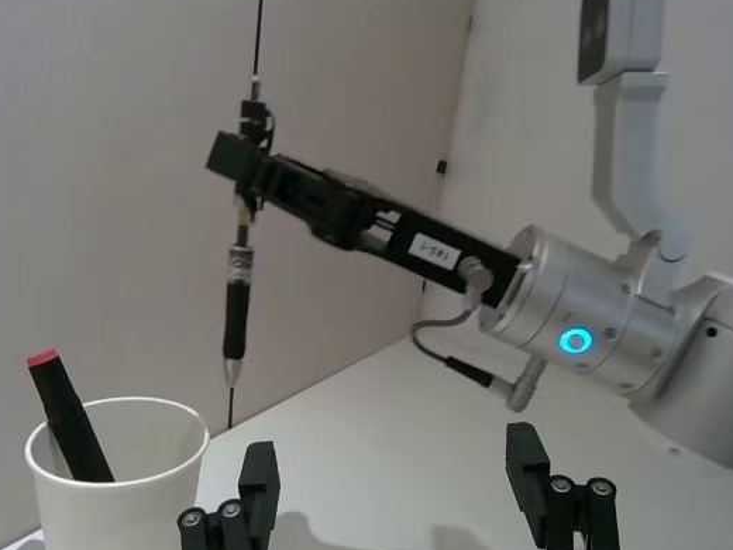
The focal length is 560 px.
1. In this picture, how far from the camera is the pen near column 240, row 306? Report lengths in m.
0.270 metres, roughly.
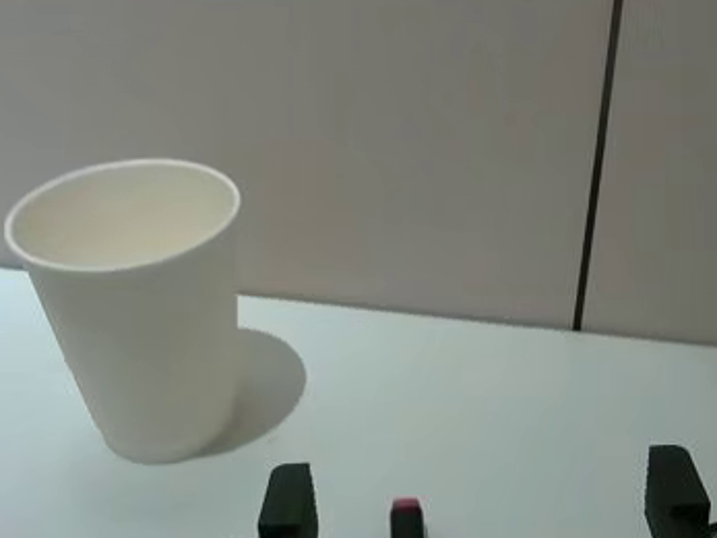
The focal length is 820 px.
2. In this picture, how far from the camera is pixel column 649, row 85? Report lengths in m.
0.348 metres, roughly.
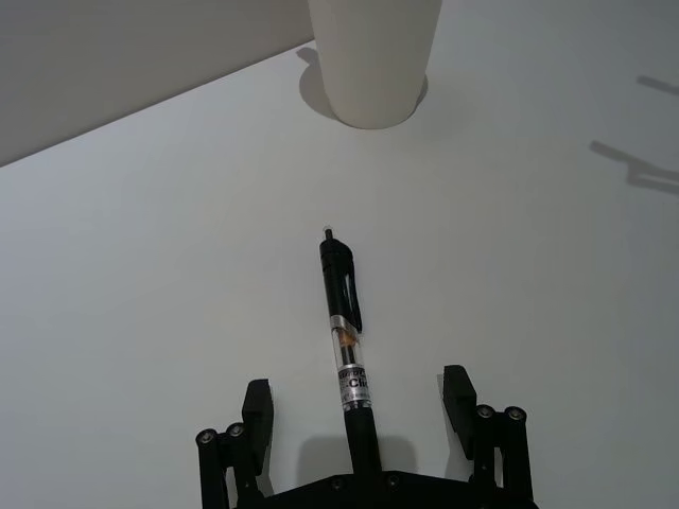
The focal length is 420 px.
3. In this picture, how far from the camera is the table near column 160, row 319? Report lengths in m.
0.194 metres, roughly.
